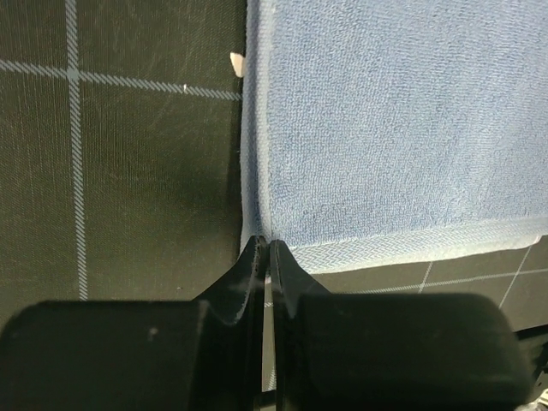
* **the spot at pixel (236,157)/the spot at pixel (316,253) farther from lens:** the spot at pixel (316,253)
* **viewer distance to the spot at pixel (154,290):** 159mm
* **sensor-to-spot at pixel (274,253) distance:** 125mm
